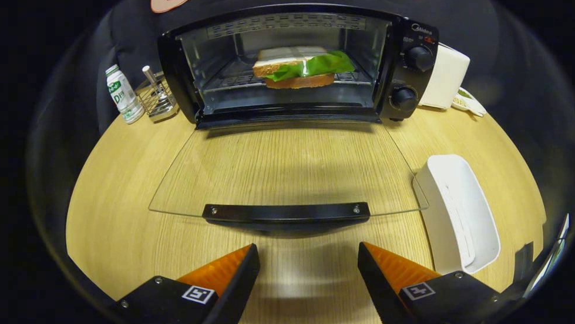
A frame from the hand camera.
Query: How far apart, point to point, are the spot at (300, 154) and the toaster oven located at (299, 65)?
Result: Around 12.1 cm.
Query: Is the spot at (337, 134) in front of the toaster oven located at (299, 65), as seen from the camera? True or false?
Result: False.
Query: More than 10 cm between the camera and the spot at (174, 101)? True or false?
Result: True.
